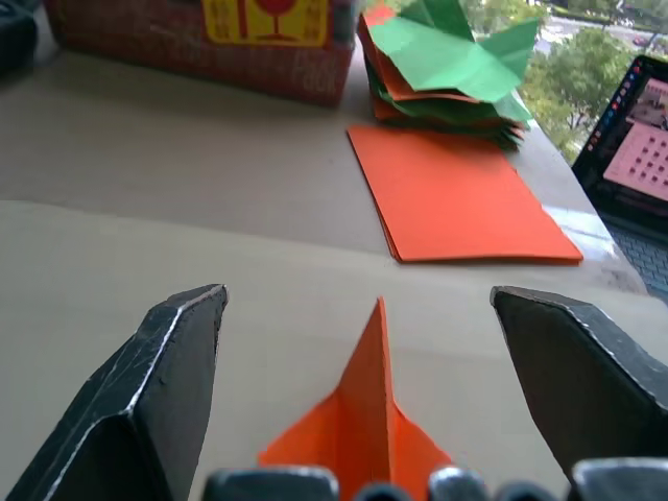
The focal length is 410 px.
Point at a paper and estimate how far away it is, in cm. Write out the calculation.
Position in the image: (428, 41)
Endpoints: (370, 35), (527, 59)
Size in pixels = √((527 − 370)² + (59 − 35)²) = 159 px
True size ≈ 15.1 cm
Distance = focal length × true size / size in pixels = 410 × 15.1 / 159 = 38.9 cm
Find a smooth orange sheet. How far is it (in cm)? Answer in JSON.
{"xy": [457, 180], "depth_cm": 32.5}
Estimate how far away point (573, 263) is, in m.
0.29
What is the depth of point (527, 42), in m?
0.39
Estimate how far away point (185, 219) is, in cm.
23.1
